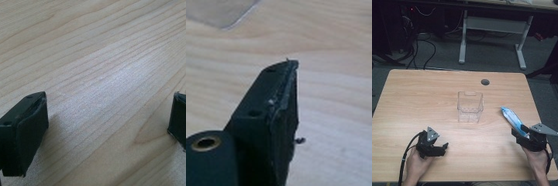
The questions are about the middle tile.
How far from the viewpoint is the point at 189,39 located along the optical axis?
25.9cm

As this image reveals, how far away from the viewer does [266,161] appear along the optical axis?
7.7 centimetres

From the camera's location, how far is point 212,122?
0.680 feet

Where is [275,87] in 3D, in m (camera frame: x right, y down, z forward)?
(-0.001, -0.001, 0.088)

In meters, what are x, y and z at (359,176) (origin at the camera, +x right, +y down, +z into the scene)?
(0.042, 0.043, 0.166)

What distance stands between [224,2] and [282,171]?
18.4cm

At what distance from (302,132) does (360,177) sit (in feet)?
0.139

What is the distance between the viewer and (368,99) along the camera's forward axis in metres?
0.193

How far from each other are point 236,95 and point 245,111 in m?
0.140

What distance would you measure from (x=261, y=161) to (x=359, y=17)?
189 mm

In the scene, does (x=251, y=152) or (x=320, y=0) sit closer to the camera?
(x=251, y=152)

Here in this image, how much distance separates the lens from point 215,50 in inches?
9.70

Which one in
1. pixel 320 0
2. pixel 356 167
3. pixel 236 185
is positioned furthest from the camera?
pixel 320 0

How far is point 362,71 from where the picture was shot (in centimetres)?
20.7

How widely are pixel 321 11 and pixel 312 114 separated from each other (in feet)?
0.316

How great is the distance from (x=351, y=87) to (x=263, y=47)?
7.4 centimetres

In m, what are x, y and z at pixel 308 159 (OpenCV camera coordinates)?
(0.016, 0.036, 0.178)

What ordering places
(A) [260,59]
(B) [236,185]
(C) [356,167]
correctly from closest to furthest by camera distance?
(B) [236,185] < (C) [356,167] < (A) [260,59]

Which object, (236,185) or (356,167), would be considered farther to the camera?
(356,167)

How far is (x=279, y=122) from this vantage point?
8.1 cm

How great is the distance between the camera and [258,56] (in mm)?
234

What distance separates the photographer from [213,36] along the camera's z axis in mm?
256
